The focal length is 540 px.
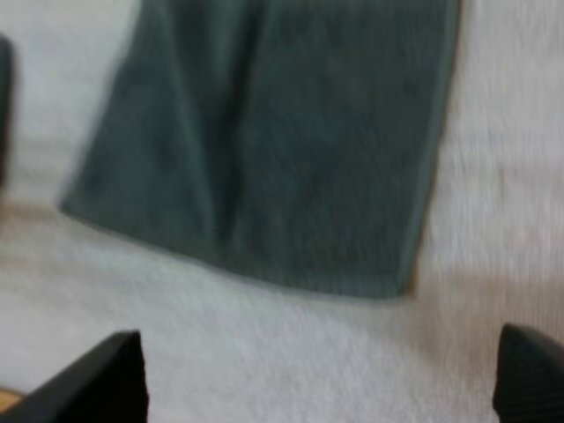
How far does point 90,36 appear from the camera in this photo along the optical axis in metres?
0.459

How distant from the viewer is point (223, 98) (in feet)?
1.299

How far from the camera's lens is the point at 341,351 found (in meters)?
0.333

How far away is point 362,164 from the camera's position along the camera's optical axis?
34.1 cm

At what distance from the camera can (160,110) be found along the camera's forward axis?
1.365 feet

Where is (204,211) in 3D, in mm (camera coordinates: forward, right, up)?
(384, -60, 6)

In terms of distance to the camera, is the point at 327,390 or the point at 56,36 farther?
the point at 56,36

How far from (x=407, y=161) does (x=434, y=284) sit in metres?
0.076

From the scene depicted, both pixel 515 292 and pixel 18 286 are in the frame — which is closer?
pixel 515 292

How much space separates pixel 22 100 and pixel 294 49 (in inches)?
10.15

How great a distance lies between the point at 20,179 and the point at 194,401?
0.245 m

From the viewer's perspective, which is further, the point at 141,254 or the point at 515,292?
the point at 141,254

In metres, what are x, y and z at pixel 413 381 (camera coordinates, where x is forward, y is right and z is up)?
(0.315, 0.073, -0.094)

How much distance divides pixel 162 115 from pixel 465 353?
0.274 m

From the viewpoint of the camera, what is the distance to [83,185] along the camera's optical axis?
1.415ft

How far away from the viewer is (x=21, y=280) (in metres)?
0.438

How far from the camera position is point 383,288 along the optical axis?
328mm

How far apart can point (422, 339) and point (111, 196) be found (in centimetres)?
25.5

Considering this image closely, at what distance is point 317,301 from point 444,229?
9.1 centimetres

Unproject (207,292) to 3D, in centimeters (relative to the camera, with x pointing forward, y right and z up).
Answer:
(37.4, -5.6, -5.0)

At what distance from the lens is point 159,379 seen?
1.235 feet
